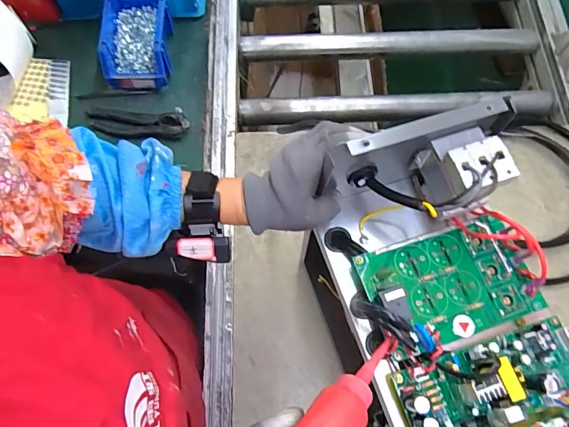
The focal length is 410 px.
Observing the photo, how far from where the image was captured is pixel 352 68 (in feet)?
3.446

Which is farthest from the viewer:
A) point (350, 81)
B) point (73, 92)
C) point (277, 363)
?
point (350, 81)

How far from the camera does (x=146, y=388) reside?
0.928ft

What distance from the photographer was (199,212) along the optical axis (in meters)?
0.414

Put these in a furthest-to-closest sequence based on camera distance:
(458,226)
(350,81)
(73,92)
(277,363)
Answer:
(350,81), (73,92), (277,363), (458,226)

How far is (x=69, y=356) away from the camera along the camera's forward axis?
0.227 m

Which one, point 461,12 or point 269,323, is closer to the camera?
point 269,323

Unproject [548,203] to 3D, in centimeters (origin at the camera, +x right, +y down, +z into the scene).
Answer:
(43.6, -1.6, 68.4)

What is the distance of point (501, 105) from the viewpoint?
374mm

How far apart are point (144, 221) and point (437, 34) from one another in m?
0.723

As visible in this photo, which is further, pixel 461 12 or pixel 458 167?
pixel 461 12

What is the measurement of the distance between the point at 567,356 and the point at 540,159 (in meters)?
0.429

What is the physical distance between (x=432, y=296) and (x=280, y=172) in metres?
0.196

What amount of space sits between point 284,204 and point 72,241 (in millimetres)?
200

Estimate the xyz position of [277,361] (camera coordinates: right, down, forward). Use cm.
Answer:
(-1.0, 21.3, 57.8)

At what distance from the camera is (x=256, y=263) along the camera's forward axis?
637 millimetres

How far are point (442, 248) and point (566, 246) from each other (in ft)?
1.176

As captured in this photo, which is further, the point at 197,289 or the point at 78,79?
the point at 197,289

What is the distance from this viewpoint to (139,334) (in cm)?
35.6

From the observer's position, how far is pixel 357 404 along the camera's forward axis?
306 mm

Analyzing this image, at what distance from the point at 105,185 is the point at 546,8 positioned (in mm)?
954

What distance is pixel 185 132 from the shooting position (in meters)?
0.684

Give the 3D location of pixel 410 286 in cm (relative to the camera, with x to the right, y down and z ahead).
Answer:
(12.7, 7.4, 40.9)
